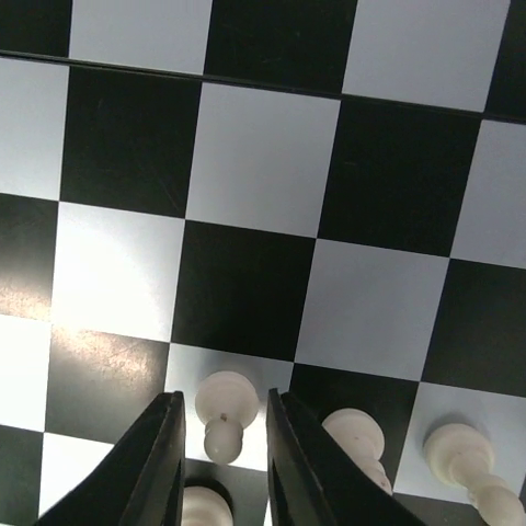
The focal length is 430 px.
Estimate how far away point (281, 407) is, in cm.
8.5
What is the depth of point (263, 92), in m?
0.097
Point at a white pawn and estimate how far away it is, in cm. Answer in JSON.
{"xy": [226, 397], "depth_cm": 10.3}
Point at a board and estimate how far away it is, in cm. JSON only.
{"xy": [309, 197], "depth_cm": 10.0}
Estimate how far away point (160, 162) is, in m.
0.101
